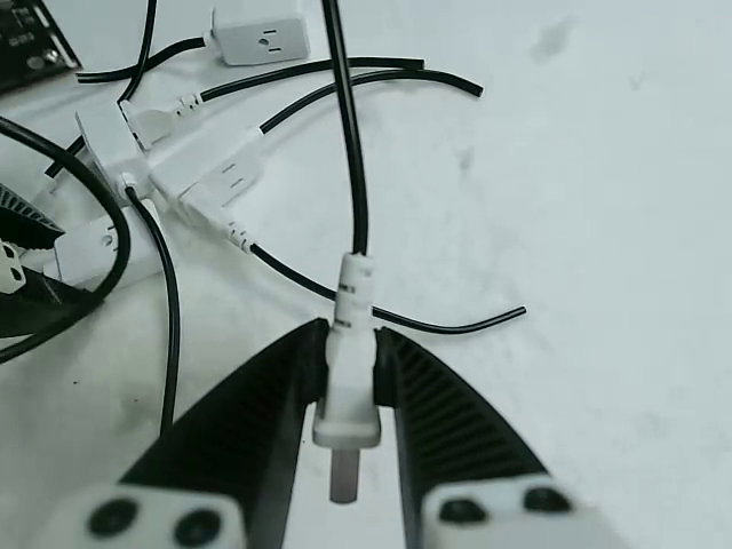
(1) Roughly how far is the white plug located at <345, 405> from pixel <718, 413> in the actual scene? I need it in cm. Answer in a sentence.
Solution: The straight-line distance between the white plug located at <345, 405> and pixel <718, 413> is 16.4 cm.
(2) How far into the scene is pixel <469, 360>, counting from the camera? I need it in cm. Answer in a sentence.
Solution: The depth at pixel <469, 360> is 21.8 cm.
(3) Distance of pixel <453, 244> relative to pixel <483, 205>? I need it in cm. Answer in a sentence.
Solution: In the real scene, pixel <483, 205> and pixel <453, 244> are separated by 2.5 cm, point to point.
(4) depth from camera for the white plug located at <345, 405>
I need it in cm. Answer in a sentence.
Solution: The camera sees the white plug located at <345, 405> at a depth of 12.3 cm.
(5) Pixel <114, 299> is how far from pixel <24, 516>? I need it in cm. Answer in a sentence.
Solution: Taking depth into account, pixel <24, 516> and pixel <114, 299> are 9.5 cm apart.
